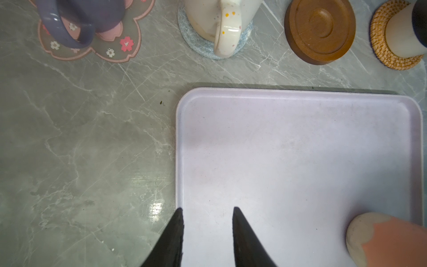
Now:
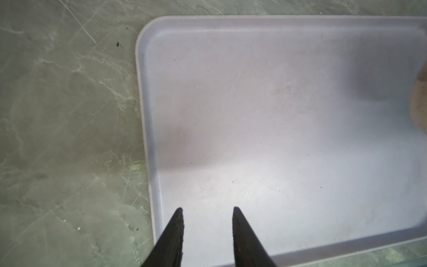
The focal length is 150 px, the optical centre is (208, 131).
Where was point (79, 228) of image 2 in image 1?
[113, 249]
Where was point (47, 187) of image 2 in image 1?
[92, 212]
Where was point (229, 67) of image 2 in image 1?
[245, 125]
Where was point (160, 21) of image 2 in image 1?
[196, 90]
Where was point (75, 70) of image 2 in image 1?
[126, 121]
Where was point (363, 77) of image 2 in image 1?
[353, 138]
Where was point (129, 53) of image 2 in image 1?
[168, 110]
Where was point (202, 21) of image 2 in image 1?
[227, 90]
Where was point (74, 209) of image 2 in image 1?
[111, 232]
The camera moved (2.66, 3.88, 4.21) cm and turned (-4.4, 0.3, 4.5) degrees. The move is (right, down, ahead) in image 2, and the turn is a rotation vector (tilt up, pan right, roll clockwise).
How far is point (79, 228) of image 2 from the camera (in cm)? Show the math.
Match in image 1: (113, 249)
Lens distortion: small, but non-square pixels can throw off triangulation
Depth ~ 16.1 cm
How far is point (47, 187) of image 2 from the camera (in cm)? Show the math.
Match in image 1: (92, 212)
Lens distortion: small, but non-square pixels can throw off triangulation
Depth ~ 15.6 cm
